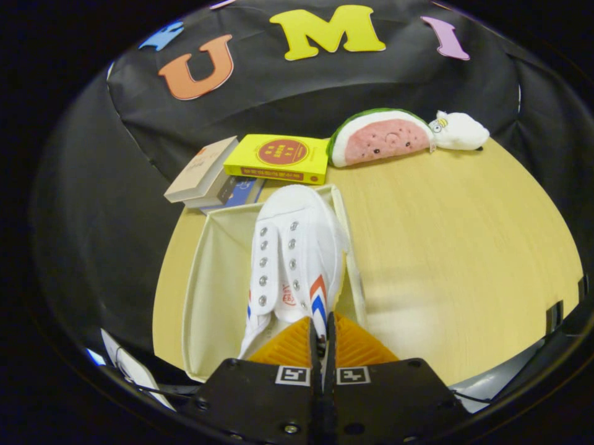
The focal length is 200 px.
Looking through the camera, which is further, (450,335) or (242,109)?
(242,109)

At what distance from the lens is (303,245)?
0.149 meters

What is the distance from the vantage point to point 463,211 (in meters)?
0.308

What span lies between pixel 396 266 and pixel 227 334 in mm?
293

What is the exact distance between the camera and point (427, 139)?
1.344 feet

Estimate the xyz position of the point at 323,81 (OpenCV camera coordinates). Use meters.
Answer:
(0.062, -0.571, 0.523)

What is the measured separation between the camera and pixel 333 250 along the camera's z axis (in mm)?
143

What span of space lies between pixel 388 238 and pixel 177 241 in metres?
0.579

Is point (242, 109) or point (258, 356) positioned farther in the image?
point (242, 109)

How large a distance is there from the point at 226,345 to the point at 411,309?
0.275 m

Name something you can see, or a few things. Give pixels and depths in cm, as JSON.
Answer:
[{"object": "white canvas shoe", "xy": [293, 259], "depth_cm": 14.9}, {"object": "open storage box", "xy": [210, 279], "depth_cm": 24.4}]

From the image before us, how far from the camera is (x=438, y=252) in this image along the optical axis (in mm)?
278

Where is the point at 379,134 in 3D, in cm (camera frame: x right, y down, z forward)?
(18.8, -24.6, 40.4)

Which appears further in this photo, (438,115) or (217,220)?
(438,115)

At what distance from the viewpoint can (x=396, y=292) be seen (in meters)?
0.263

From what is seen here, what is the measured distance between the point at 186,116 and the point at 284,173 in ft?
1.969

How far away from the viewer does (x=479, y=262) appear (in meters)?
0.228

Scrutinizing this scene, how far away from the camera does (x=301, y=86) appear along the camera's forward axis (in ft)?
1.795
